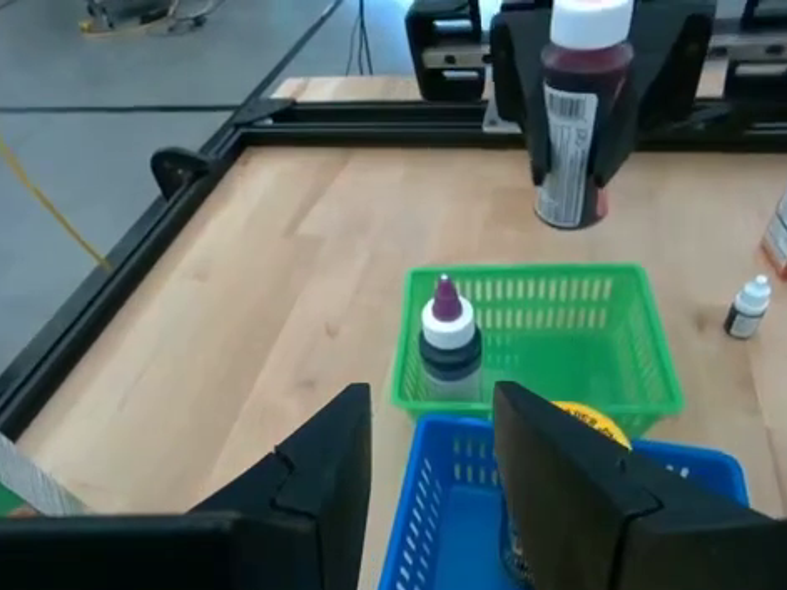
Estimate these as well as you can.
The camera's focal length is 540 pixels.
> If the camera were centred on the bottle near (747, 310) and should pan to centre the white cap near (572, 32), which pan direction would be an error, left or right?
right
> If an object sitting exactly at the photo's centre swapped places with the green basket near (568, 320), which way would the green basket near (568, 320) move, left or right?
left
> To shift a digital zoom from framing the bottle near (747, 310) to framing the white cap near (572, 32), which horizontal direction must the view pan in the image, left or right?
left
> Measured horizontally, which side edge of the photo is a shorter distance from the green basket near (568, 320): right or left?
right
